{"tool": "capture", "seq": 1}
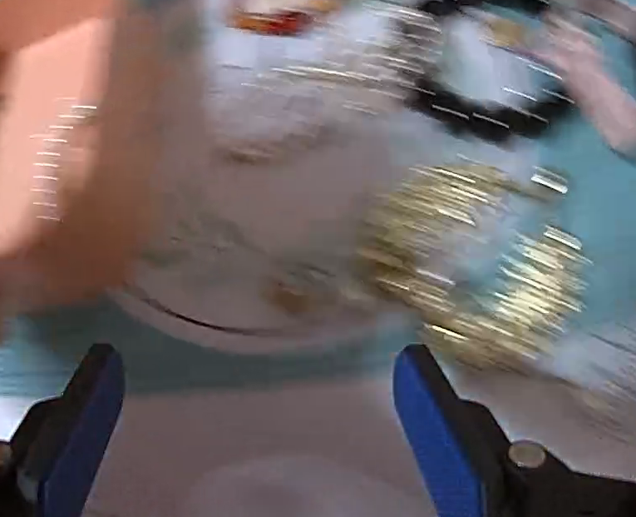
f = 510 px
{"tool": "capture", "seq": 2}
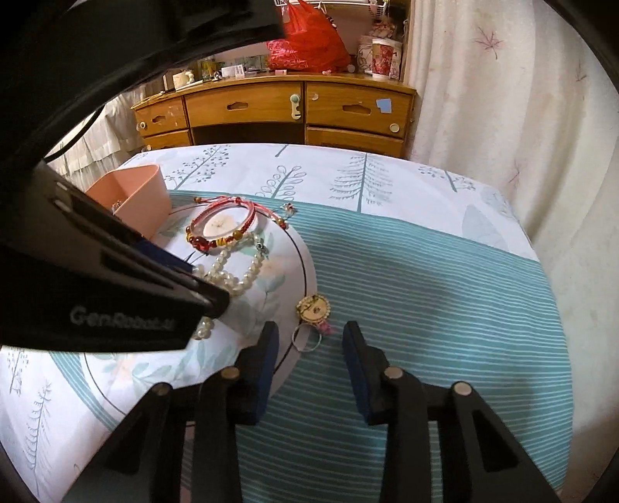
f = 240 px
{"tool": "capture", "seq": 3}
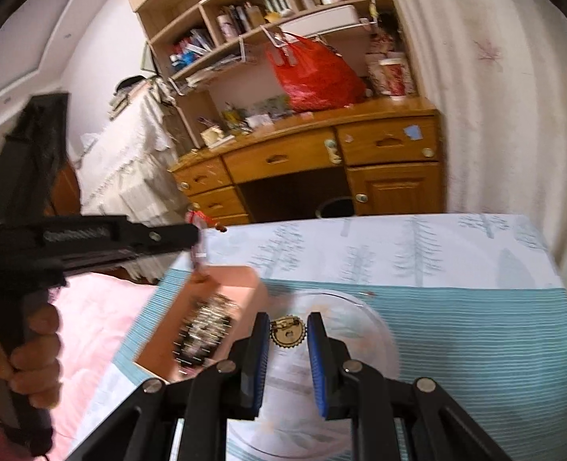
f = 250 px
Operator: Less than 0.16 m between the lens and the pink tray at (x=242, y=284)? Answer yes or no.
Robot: No
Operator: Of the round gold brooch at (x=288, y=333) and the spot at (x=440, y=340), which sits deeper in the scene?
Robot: The spot at (x=440, y=340)
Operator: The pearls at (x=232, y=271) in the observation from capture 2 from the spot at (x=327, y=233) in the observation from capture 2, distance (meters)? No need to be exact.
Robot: 0.08 m
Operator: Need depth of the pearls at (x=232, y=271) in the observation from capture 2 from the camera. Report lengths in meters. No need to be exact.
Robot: 0.16 m
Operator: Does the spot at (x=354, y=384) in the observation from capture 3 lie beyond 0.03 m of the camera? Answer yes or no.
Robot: Yes
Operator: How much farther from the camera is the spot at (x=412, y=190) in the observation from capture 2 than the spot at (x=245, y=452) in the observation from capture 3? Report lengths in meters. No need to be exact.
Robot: 0.07 m
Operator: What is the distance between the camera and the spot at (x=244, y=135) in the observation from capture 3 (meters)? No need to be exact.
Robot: 1.01 m
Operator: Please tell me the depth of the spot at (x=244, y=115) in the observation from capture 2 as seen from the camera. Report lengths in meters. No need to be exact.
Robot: 0.70 m
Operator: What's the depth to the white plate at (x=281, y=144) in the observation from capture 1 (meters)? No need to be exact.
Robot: 0.19 m
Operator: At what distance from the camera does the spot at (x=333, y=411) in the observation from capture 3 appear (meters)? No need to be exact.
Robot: 0.06 m
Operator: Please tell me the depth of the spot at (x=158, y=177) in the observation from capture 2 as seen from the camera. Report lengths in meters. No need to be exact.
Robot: 0.18 m
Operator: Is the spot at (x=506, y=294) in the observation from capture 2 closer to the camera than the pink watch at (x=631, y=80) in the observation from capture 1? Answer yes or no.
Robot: Yes
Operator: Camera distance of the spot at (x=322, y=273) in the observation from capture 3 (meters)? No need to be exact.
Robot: 0.32 m
